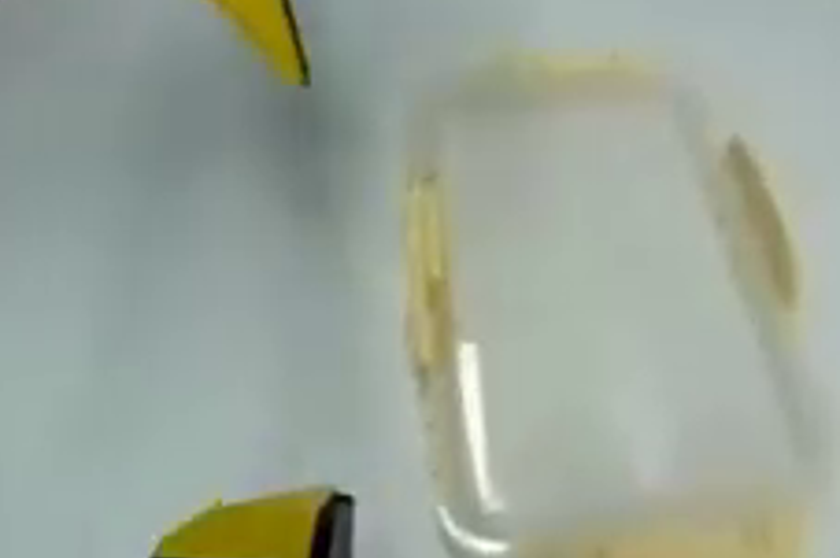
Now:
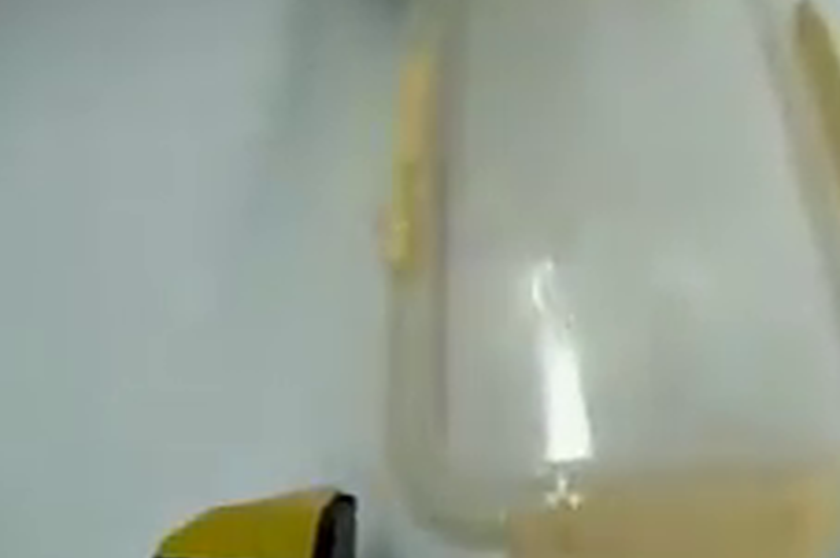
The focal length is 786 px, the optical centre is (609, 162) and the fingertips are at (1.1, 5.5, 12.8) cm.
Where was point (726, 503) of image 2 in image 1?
[698, 532]
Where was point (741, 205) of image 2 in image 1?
[685, 300]
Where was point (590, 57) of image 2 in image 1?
[543, 186]
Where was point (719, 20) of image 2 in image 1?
[652, 148]
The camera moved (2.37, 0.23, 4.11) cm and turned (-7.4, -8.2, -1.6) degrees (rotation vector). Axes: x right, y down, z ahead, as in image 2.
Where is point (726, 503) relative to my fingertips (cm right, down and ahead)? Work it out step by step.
Match in image 1: (698, 532)
Lens distortion: too large to triangulate
Depth by eye ≈ 14.3 cm
Right of the camera ≈ 2.3 cm
Down from the camera ≈ 6.7 cm
From the fingertips = (right, down, depth) − fingertips = (2.3, 6.7, 14.3) − (1.1, 5.5, 12.8) = (1.2, 1.2, 1.5) cm
Would closing now pinch that exact spot? no
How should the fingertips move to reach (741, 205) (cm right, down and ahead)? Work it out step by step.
Match in image 1: (685, 300)
Lens distortion: small
Corrected for the turn = (685, 300) rotated by (7.4, 8.2, 1.6) degrees = (797, 203)
Shift in x = 797 − 741 = 56 px
Pixels from centre = 797 − 609 = 188 px
Depth = (focal length × move right − pixels from centre × move ahead) ÷ shift = (786 × 2.37 − 188 × 4.11) ÷ 56 = (1862.82 − 772.68) ÷ 56 = 1090.14 ÷ 56 = 19.5 cm
Right of the camera = (x − centre x) × depth ÷ focal length = (741 − 609) × 19.5 ÷ 786 = 3.3 cm
Down from the camera = (y − centre y) × depth ÷ focal length = (205 − 162) × 19.5 ÷ 786 = 1.1 cm
From the fingertips = (right, down, depth) − fingertips = (3.3, 1.1, 19.5) − (1.1, 5.5, 12.8) = (2.2, -4.4, 6.7) cm
Would closing now pinch that exact spot? no
